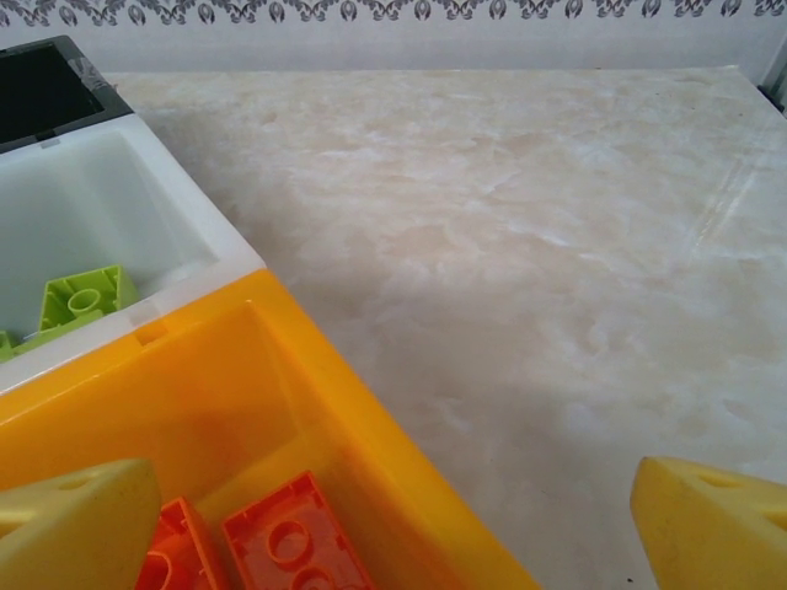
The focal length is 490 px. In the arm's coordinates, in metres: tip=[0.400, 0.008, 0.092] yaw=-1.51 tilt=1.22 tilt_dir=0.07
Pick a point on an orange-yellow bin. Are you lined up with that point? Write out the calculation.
Orange-yellow bin: pixel (358, 430)
Where the gripper would land, going straight down: (397, 491)
Error right in the image ≈ -0.008 m
Error up in the image ≈ 0.013 m
Image right, in the arm's axes = (cos(yaw), sin(yaw)) = (cos(-1.51), sin(-1.51)) = (0.061, -0.998)
Image up, in the arm's axes = (-sin(yaw), cos(yaw)) = (0.998, 0.061)
Move = error right × image right + error up × image up = -0.008 × (0.061, -0.998) + 0.013 × (0.998, 0.061) = (0.012, 0.009) m
New position = tip + move = (0.400, 0.008) + (0.012, 0.009) = (0.412, 0.017) m
Length of the move = √(0.012² + 0.009²) = 0.015 m
Lined up (within 0.02 m)? 0.015 < 0.02, so yes
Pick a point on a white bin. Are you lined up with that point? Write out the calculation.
White bin: pixel (149, 209)
Where the gripper would land, going straight down: (397, 491)
Error right in the image ≈ -0.111 m
Error up in the image ≈ 0.142 m
Image right, in the arm's axes = (cos(yaw), sin(yaw)) = (cos(-1.51), sin(-1.51)) = (0.061, -0.998)
Image up, in the arm's axes = (-sin(yaw), cos(yaw)) = (0.998, 0.061)
Move = error right × image right + error up × image up = -0.111 × (0.061, -0.998) + 0.142 × (0.998, 0.061) = (0.135, 0.119) m
New position = tip + move = (0.400, 0.008) + (0.135, 0.119) = (0.535, 0.127) m
Length of the move = √(0.135² + 0.119²) = 0.180 m
Lined up (within 0.02 m)? 0.180 ≥ 0.02, so no
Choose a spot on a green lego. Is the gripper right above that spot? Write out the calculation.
Green lego: pixel (85, 299)
Where the gripper would land, going straight down: (397, 491)
Error right in the image ≈ -0.137 m
Error up in the image ≈ 0.108 m
Image right, in the arm's axes = (cos(yaw), sin(yaw)) = (cos(-1.51), sin(-1.51)) = (0.061, -0.998)
Image up, in the arm's axes = (-sin(yaw), cos(yaw)) = (0.998, 0.061)
Move = error right × image right + error up × image up = -0.137 × (0.061, -0.998) + 0.108 × (0.998, 0.061) = (0.099, 0.143) m
New position = tip + move = (0.400, 0.008) + (0.099, 0.143) = (0.499, 0.151) m
Length of the move = √(0.099² + 0.143²) = 0.174 m
Lined up (within 0.02 m)? 0.174 ≥ 0.02, so no
